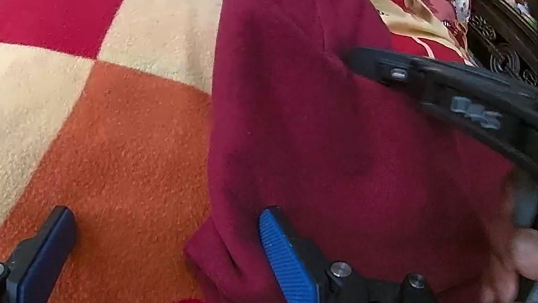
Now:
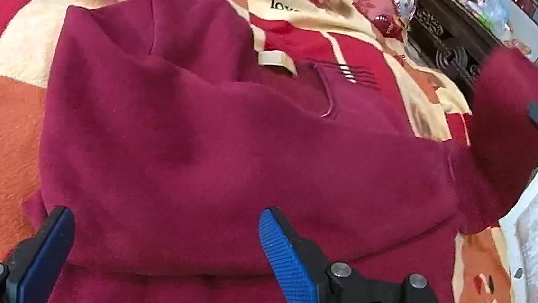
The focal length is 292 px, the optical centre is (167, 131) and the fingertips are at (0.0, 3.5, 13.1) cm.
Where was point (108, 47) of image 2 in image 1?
[289, 35]
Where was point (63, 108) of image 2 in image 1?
[243, 105]
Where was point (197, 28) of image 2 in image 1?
[352, 24]
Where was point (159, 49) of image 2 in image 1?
[328, 44]
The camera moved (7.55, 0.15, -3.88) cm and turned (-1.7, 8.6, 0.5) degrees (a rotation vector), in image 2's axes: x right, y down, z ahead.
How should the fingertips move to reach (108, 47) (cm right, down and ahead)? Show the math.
Same point in image 1: (289, 35)
Lens distortion: too large to triangulate
Estimated depth ≈ 17.4 cm
Right of the camera ≈ -3.7 cm
Down from the camera ≈ -5.2 cm
From the fingertips = (right, down, depth) - fingertips = (-3.7, -5.2, 17.4) - (0.0, 3.5, 13.1) = (-3.7, -8.7, 4.3) cm
Between the fingers? no
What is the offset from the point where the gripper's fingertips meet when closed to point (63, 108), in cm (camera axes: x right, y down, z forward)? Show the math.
Same point in image 1: (243, 105)
Lens distortion: small
Without the rotation = (243, 105) rotated by (1.7, -8.6, -0.5) degrees = (198, 97)
Shift in x = 198 - 63 = 135 px
Pixels from centre = 198 - 167 = 31 px
Depth = (focal length * move right - pixels from centre * move ahead) / shift = (292 * 7.55 - 31 * (-3.88)) / 135 = (2204.6 - (-120.28)) / 135 = 2324.88 / 135 = 17.2 cm
Right of the camera ≈ -6.5 cm
Down from the camera ≈ -1.4 cm
From the fingertips = (right, down, depth) - fingertips = (-6.5, -1.4, 17.2) - (0.0, 3.5, 13.1) = (-6.5, -4.9, 4.1) cm
Between the fingers? no
